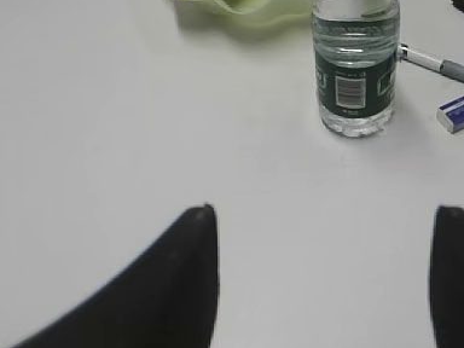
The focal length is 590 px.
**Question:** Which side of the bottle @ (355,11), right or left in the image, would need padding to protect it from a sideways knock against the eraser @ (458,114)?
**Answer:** right

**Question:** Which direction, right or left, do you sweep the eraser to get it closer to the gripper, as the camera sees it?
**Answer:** left

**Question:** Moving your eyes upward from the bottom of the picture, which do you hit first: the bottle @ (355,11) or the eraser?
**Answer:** the eraser

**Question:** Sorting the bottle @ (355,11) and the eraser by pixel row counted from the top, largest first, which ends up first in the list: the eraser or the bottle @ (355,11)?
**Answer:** the eraser

